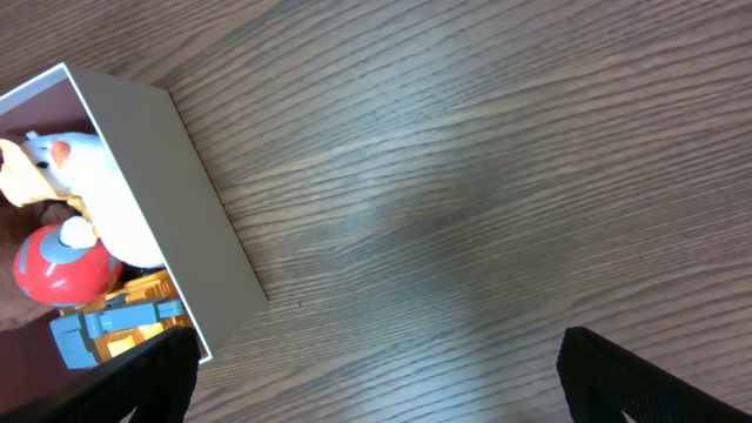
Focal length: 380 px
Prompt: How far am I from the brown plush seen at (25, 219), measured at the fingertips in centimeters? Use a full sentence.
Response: From the fingertips, the distance to the brown plush seen at (25, 219) comes to 29.8 centimeters.

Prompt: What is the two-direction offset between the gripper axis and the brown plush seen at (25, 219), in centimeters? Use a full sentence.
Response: To center the brown plush seen at (25, 219) on the tool axis, the gripper moves 24.4 centimeters to the left and 4.5 centimeters down.

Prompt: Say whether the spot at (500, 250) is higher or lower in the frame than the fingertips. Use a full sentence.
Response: In the frame, the spot at (500, 250) appears higher than the fingertips.

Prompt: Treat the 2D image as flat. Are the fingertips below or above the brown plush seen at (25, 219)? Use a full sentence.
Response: The fingertips appear below the brown plush seen at (25, 219) in the 2D image.

